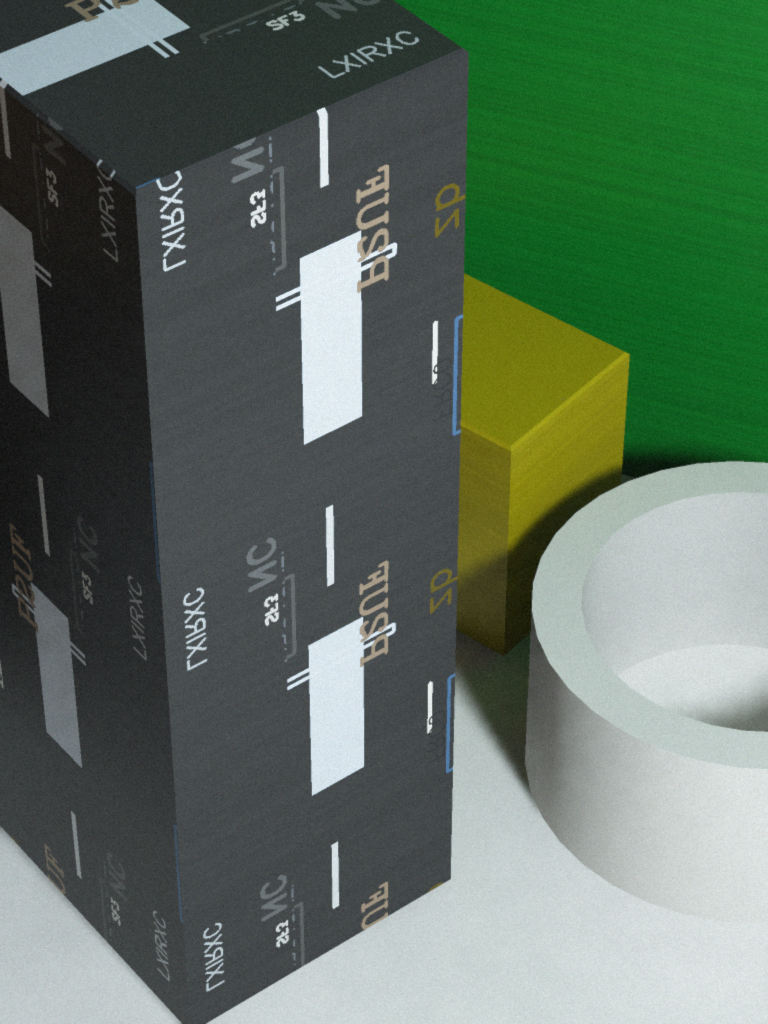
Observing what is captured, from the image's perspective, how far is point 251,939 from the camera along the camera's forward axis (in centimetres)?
63.4

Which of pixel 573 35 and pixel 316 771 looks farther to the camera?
pixel 573 35

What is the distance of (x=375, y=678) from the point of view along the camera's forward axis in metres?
0.61

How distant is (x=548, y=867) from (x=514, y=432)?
0.318ft

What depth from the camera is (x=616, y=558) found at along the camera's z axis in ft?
2.27

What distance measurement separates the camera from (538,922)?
26.06 inches

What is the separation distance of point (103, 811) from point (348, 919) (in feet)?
0.20

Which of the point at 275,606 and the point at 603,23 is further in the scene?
the point at 603,23

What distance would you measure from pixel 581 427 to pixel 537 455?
17 mm

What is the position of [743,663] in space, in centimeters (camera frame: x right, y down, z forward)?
(8.5, 3.6, 72.2)

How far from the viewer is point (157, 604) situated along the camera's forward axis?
1.833ft

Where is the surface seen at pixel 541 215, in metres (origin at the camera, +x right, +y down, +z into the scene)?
(0.038, -0.071, 0.731)

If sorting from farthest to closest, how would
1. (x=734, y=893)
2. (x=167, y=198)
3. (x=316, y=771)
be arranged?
(x=734, y=893)
(x=316, y=771)
(x=167, y=198)

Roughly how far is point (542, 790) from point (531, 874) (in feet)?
0.06

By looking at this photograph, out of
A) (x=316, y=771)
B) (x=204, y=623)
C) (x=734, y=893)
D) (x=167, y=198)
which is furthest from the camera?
(x=734, y=893)

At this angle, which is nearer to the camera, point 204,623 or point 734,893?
point 204,623

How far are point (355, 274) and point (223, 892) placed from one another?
144 mm

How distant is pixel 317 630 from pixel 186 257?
0.343 feet

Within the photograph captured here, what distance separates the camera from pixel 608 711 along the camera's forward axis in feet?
2.11

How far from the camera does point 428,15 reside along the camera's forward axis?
70.7cm

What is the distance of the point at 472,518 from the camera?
702mm

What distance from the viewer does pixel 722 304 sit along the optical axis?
2.384 ft

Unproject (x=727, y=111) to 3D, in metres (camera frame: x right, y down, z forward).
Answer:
(0.078, -0.091, 0.692)
